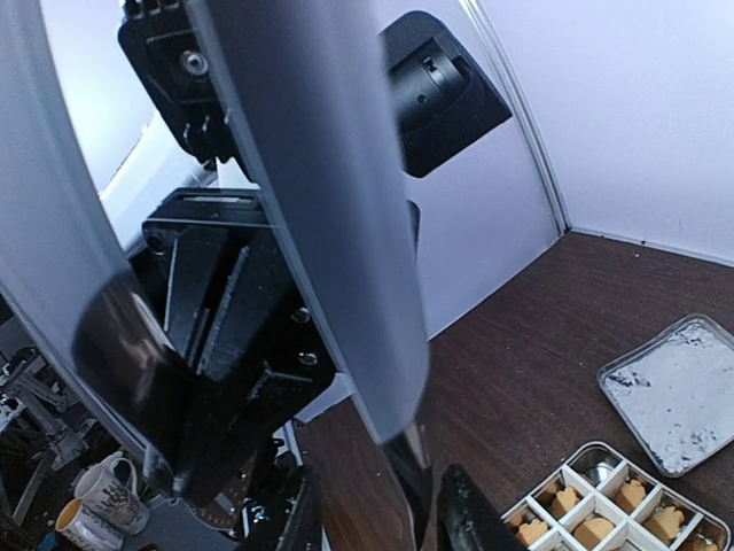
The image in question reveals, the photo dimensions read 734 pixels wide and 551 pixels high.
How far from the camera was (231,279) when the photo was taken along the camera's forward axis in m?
0.102

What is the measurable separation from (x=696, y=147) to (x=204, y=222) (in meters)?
0.646

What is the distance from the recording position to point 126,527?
20.85 inches

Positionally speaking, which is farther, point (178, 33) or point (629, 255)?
point (629, 255)

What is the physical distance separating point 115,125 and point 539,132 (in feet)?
2.639

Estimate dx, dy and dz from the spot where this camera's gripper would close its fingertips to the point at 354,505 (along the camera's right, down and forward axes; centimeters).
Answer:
(-2.5, 25.5, 36.2)

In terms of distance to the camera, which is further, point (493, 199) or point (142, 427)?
point (493, 199)

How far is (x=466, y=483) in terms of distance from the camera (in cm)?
7.6

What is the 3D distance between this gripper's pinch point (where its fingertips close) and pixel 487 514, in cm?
3.6

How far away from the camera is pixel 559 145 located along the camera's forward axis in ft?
2.311

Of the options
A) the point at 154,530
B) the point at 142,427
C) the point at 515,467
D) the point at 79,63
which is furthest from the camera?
the point at 154,530

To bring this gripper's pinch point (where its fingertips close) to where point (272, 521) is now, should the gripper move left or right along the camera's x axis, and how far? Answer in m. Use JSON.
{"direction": "left", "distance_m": 0.021}

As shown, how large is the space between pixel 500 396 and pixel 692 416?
0.863ft

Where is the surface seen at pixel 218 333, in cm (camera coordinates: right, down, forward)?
(-4.0, 1.6, 9.4)

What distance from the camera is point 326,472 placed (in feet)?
1.741

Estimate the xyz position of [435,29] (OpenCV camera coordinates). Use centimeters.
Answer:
(2.8, -10.7, 14.8)

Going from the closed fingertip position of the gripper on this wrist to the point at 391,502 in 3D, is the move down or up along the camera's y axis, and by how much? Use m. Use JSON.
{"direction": "down", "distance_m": 0.236}

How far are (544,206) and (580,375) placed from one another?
45.8 centimetres

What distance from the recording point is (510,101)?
718 millimetres

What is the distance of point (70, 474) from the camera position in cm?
89.0

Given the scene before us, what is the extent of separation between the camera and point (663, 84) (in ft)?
1.378

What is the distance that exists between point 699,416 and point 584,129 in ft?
1.755

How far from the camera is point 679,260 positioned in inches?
20.19

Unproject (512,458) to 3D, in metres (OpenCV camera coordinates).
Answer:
(0.167, 0.223, 0.409)

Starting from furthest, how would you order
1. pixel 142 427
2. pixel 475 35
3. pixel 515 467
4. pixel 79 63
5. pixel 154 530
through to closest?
pixel 475 35
pixel 154 530
pixel 79 63
pixel 515 467
pixel 142 427

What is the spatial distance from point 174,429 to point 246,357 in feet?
0.085

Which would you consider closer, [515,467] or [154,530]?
[515,467]
